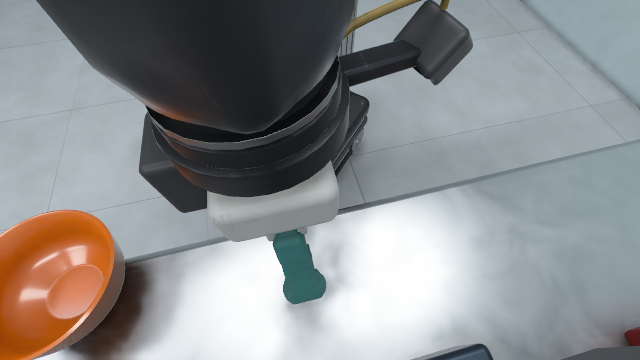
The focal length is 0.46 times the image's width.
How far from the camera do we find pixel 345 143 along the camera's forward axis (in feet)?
3.42

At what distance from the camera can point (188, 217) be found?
1.15m

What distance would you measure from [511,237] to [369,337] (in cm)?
16.3

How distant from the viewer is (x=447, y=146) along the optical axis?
1.31 metres

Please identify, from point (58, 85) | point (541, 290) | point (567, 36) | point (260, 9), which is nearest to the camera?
point (260, 9)

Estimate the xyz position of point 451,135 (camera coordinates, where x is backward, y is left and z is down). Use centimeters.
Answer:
(-134.3, -58.6, -19.8)

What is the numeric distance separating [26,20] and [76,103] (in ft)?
3.05

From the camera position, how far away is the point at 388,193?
119.4cm

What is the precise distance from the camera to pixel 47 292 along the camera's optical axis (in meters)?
0.25

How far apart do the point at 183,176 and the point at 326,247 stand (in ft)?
0.62

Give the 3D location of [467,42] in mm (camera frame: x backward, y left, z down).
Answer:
(-122, -59, -55)

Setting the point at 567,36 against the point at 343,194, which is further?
the point at 567,36

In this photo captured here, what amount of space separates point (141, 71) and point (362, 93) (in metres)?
1.50

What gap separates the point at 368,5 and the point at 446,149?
115.2 cm

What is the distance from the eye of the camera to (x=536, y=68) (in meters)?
1.57

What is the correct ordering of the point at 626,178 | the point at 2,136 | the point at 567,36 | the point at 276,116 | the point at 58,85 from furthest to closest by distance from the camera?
the point at 567,36 → the point at 58,85 → the point at 2,136 → the point at 626,178 → the point at 276,116

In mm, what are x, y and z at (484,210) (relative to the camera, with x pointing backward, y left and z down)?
(-297, -162, 30)

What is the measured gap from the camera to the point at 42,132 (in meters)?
1.37

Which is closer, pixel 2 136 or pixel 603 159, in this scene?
pixel 603 159

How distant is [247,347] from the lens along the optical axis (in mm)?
237

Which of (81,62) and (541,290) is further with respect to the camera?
(81,62)

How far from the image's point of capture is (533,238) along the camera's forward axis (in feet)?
0.92

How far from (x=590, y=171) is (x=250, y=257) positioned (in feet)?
1.19
